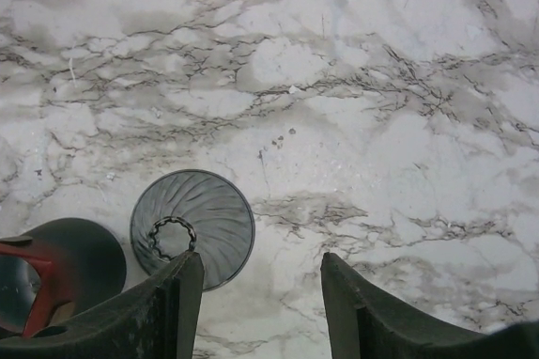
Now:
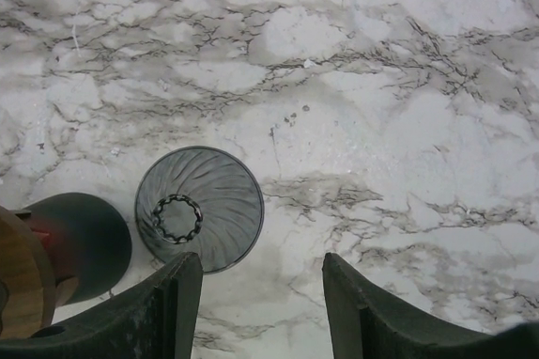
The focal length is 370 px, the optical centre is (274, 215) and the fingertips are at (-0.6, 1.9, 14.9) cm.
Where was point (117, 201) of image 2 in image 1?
[113, 224]
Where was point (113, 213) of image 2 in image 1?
[108, 236]
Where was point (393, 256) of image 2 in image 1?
[380, 269]
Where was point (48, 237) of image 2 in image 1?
[46, 262]
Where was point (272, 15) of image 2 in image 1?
[258, 45]
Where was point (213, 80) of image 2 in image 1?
[204, 106]
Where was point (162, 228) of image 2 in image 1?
[158, 249]
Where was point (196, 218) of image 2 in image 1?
[190, 239]
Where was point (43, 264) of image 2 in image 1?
[41, 289]
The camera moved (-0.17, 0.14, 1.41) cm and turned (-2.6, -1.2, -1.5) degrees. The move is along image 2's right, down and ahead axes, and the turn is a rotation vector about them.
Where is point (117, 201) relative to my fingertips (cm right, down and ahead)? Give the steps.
Match in image 1: (113, 224)
Lens distortion: small
With the camera's turn undone = (113, 224) rotated by (2.6, 1.2, 1.5) degrees = (122, 203)
Parallax in x = 122 - 117 = 5 px, too small to triangulate
Depth: about 31.3 cm
Right of the camera = (x - centre x) * depth / focal length = (117 - 274) * 31.3 / 370 = -13.3 cm
Down from the camera = (y - centre y) * depth / focal length = (201 - 215) * 31.3 / 370 = -1.2 cm
From the fingertips = (right, down, depth) - fingertips = (-13.3, -1.2, 31.3) - (-0.6, 1.9, 14.9) = (-12.7, -3.1, 16.4) cm
Between the fingers? no
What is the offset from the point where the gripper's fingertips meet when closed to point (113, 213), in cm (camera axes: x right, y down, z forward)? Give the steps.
Match in image 1: (108, 236)
Lens distortion: small
With the camera's turn undone = (108, 236) rotated by (2.6, 1.2, 1.5) degrees = (117, 215)
Parallax in x = 117 - 113 = 4 px, too small to triangulate
Depth: about 30.4 cm
Right of the camera: about -13.4 cm
Down from the camera: about -0.1 cm
From the fingertips = (right, down, depth) - fingertips = (-13.4, -0.1, 30.4) - (-0.6, 1.9, 14.9) = (-12.8, -2.0, 15.5) cm
Between the fingers? no
